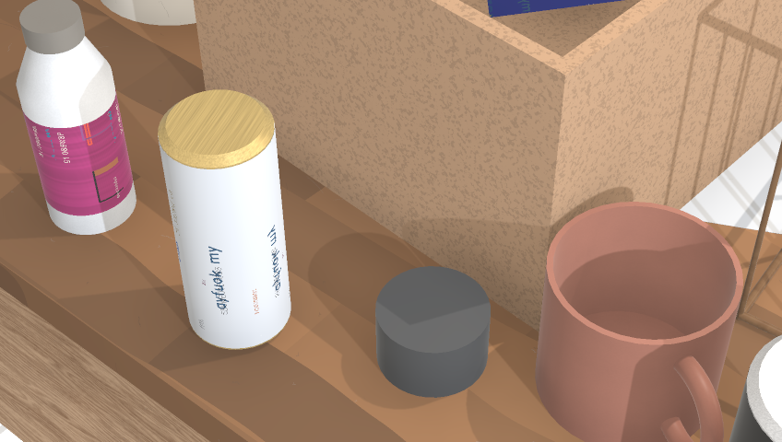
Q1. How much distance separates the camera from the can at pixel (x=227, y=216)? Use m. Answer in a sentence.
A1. From the look of it, the can at pixel (x=227, y=216) is 0.636 m from the camera.

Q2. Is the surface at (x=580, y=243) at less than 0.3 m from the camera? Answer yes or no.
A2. no

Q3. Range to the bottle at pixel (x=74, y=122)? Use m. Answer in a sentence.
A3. The depth at the bottle at pixel (x=74, y=122) is 0.710 m.

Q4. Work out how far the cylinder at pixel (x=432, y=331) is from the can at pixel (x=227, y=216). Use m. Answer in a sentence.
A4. The direct distance between the cylinder at pixel (x=432, y=331) and the can at pixel (x=227, y=216) works out to 0.115 m.

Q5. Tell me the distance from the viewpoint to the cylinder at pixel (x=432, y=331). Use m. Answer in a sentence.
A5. The depth of the cylinder at pixel (x=432, y=331) is 0.671 m.

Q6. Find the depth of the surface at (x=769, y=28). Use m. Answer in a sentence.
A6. The camera sees the surface at (x=769, y=28) at a depth of 0.740 m.

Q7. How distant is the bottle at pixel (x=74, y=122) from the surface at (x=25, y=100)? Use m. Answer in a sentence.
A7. As the crow flies, the surface at (x=25, y=100) to the bottle at pixel (x=74, y=122) is 0.027 m.

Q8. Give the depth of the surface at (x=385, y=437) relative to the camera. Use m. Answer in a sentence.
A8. Relative to the camera, the surface at (x=385, y=437) sits at a depth of 0.669 m.

